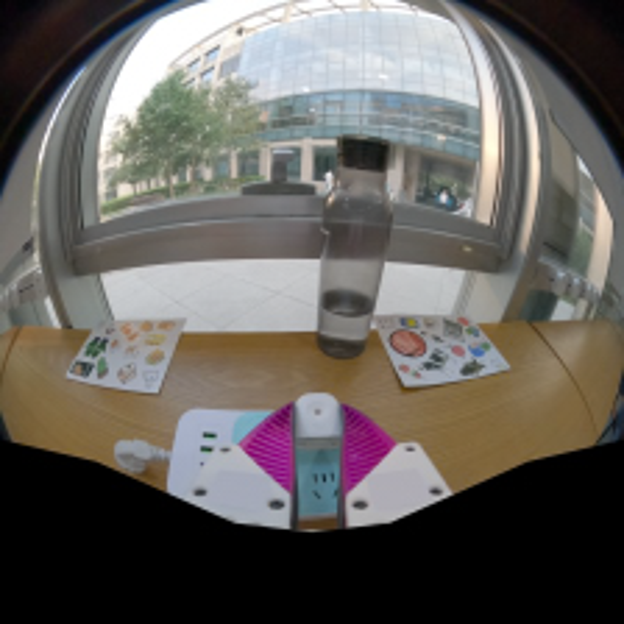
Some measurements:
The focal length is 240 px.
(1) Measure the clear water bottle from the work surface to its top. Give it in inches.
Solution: ~9.5 in
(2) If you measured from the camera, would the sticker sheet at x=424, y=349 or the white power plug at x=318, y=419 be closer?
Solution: the white power plug
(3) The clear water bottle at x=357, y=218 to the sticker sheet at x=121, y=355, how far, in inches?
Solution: ~14.0 in
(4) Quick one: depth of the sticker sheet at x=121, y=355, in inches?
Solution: ~10.4 in
